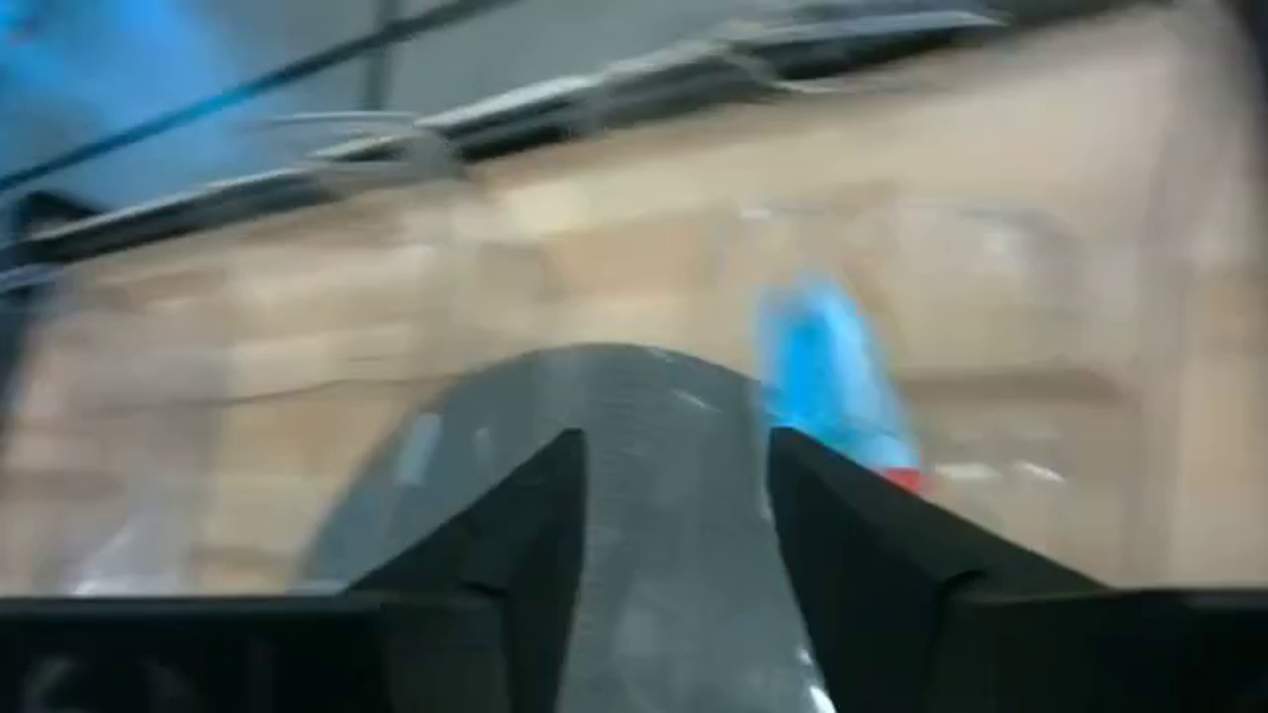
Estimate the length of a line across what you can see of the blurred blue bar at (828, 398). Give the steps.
True size ≈ 5.0 cm
Edges: (768, 423), (887, 375)
Apparent size = √((887 − 768)² + (423 − 375)²) = 128 px
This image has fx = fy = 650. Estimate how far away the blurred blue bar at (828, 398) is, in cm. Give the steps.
Depth = focal length × true size ÷ apparent size = 650 × 5.0 ÷ 128 = 25.4 cm
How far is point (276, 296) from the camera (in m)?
0.446
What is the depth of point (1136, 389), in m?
0.215
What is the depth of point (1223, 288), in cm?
21.2
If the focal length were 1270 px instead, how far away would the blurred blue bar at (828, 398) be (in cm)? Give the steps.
Depth = focal length × true size ÷ apparent size = 1270 × 5.0 ÷ 128 = 49.6 cm
